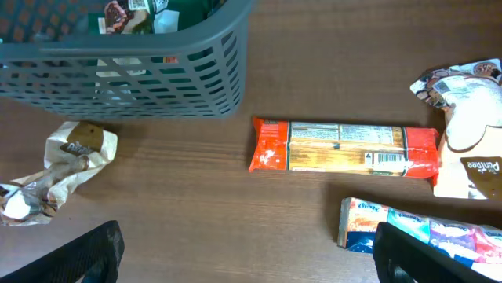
Would the test x < width / 2 evaluate to true for the multicoloured tissue pack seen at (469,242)?
no
If the multicoloured tissue pack were pushed directly toward the centre of the photo, which way would it move in the image, right or left?
left
